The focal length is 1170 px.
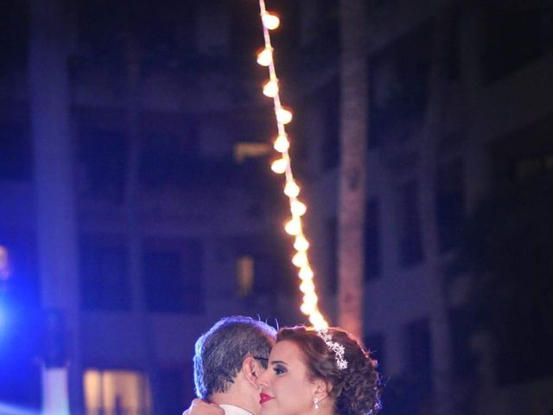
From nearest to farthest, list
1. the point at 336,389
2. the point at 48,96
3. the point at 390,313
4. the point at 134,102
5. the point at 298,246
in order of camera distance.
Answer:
the point at 336,389
the point at 298,246
the point at 48,96
the point at 390,313
the point at 134,102

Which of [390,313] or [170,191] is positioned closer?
[390,313]

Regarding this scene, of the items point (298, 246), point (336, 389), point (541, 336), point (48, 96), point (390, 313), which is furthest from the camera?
point (390, 313)

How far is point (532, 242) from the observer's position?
56.0 feet

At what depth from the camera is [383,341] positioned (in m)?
23.0

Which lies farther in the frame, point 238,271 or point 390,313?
point 238,271

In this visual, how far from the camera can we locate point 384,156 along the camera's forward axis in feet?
73.7

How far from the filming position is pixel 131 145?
87.5ft

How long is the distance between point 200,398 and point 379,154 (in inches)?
735

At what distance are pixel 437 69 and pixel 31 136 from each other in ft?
38.6

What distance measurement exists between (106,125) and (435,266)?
12014 millimetres

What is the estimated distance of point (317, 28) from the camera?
24.7 metres

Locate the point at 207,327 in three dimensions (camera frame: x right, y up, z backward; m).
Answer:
(-1.67, -2.91, -28.38)

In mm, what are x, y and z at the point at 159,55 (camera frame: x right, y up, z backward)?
(-2742, 3552, -27359)

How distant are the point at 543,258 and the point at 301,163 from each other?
9.16m

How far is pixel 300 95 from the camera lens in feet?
84.4

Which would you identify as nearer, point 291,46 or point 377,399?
point 377,399

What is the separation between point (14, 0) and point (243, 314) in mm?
8658

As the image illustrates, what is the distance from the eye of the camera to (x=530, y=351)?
18859 mm

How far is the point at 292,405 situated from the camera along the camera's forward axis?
391 cm

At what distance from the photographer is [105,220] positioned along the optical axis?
90.3 ft

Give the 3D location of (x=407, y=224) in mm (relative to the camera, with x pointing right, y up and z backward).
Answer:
(2548, -328, -22734)

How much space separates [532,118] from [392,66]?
13.5 feet
